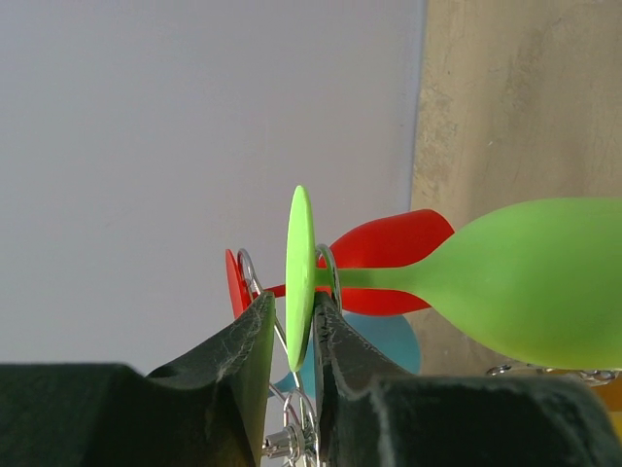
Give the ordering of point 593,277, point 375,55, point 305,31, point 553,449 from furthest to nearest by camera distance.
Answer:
point 375,55
point 305,31
point 593,277
point 553,449

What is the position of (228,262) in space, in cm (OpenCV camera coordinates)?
(-6.3, 1.8, 27.2)

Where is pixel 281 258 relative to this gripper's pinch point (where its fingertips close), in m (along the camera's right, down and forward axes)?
(-0.043, 0.007, 0.417)

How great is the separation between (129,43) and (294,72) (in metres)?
0.213

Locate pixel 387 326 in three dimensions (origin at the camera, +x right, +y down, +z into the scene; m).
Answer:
(0.064, 0.081, 0.341)

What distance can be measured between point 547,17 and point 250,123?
1.215 feet

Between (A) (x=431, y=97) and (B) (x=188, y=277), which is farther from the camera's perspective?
(A) (x=431, y=97)

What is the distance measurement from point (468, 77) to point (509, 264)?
437 mm

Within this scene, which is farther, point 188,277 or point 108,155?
point 188,277

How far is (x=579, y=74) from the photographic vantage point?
377 mm

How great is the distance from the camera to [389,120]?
0.614 m

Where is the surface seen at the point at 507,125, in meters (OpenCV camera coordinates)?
(0.232, -0.134, 0.453)

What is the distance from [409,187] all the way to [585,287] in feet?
1.650

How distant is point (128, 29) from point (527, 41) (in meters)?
0.465

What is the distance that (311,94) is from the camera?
1.815 ft

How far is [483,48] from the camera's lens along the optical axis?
1.581ft

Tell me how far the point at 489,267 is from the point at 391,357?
0.194 meters

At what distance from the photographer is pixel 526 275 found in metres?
0.148

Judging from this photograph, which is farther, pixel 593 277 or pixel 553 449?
pixel 593 277

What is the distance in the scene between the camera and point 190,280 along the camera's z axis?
51.5 cm

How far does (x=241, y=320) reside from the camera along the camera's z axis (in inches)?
4.34

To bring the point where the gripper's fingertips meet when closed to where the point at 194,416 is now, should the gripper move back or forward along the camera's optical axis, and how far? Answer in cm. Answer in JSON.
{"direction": "back", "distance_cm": 10.1}

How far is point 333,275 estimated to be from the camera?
164mm

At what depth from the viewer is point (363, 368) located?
0.077 m

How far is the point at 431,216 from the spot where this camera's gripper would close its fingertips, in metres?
0.188

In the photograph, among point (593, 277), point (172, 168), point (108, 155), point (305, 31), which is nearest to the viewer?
point (593, 277)

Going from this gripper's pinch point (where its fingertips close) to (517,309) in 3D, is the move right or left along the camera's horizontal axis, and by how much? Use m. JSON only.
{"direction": "right", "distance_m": 0.088}
